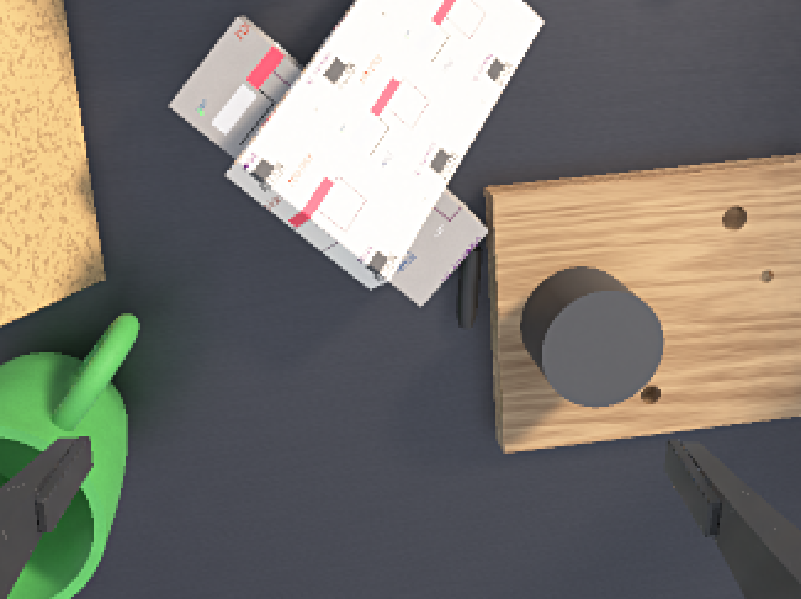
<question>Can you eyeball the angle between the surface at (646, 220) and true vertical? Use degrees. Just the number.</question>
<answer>90</answer>
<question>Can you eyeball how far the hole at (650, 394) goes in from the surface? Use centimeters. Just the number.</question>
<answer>1.1</answer>
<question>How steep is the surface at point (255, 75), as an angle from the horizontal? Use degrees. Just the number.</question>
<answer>0</answer>
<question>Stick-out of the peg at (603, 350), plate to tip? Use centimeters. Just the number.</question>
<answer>3.6</answer>
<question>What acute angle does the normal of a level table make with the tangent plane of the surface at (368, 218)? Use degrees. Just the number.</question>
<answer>54</answer>
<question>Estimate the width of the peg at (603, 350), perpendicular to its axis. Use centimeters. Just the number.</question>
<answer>5.3</answer>
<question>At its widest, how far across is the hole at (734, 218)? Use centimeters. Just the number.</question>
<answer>1.2</answer>
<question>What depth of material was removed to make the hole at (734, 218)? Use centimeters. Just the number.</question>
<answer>0.8</answer>
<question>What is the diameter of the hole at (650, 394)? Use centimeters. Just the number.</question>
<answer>1.0</answer>
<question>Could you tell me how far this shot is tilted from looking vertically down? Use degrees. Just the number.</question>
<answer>19</answer>
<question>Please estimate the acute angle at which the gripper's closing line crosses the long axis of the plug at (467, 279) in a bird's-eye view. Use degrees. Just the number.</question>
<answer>88</answer>
